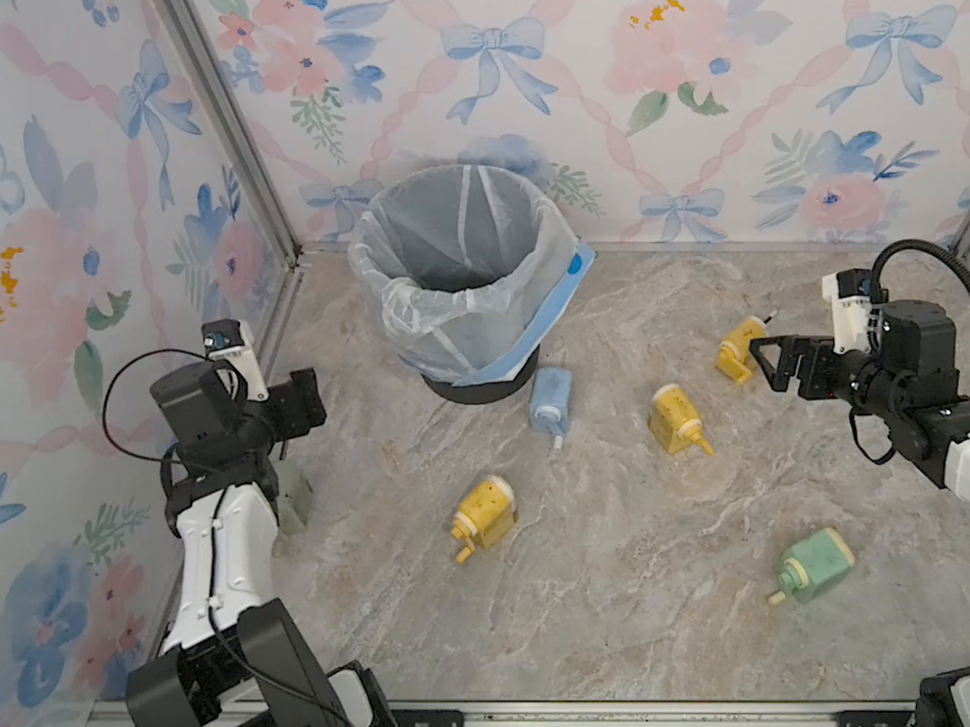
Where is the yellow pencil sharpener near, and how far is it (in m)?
(485, 517), 0.848 m
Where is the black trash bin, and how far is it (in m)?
(467, 396), 1.034 m
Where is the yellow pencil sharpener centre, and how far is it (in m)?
(674, 420), 0.932 m
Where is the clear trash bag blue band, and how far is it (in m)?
(478, 264), 1.031 m
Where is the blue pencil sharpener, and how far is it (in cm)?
(553, 389), 95.9 cm
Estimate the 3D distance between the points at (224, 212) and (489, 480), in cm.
59.6
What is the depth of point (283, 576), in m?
0.877
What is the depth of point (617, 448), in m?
0.991
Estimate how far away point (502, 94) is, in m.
1.043
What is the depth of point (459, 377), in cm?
90.1
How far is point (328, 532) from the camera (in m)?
0.915
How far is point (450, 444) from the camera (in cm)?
99.2
